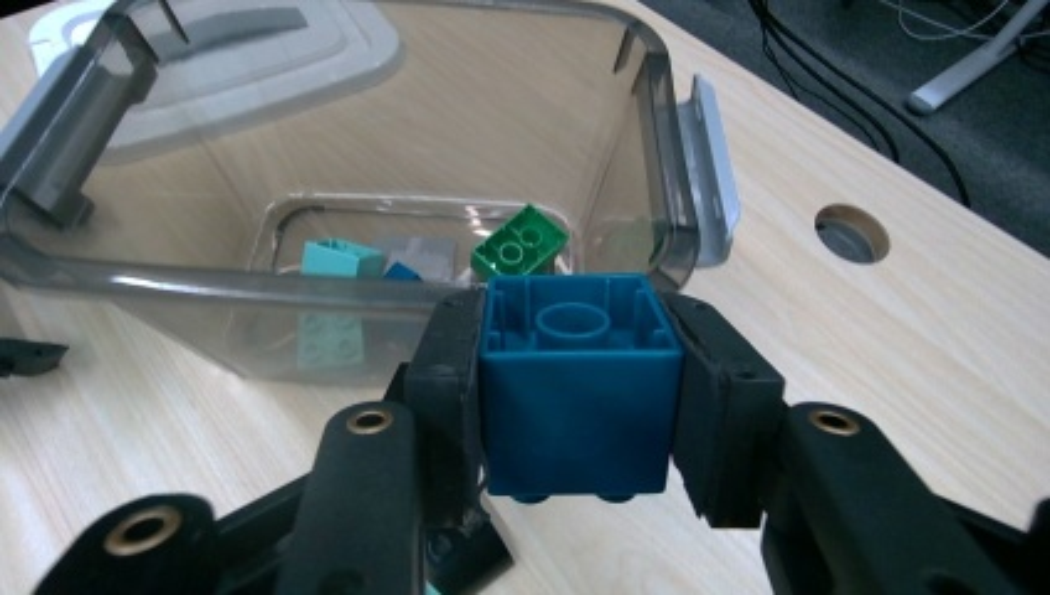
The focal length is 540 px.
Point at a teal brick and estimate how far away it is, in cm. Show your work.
Pixel: (342, 259)
Edge pixels: (303, 257), (382, 257)
Size in the image = 382 - 303 = 79 px
Physical size ~ 4.2 cm
Depth = focal length * physical size / size in the image = 540 * 4.2 / 79 = 28.7 cm
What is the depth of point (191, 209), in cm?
27.6
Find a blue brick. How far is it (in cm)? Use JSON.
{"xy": [578, 397], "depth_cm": 8.7}
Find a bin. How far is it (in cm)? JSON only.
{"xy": [186, 281], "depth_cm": 16.2}
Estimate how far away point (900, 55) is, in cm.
156.9
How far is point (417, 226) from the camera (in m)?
0.337
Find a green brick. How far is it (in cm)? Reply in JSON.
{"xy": [521, 244], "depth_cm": 31.0}
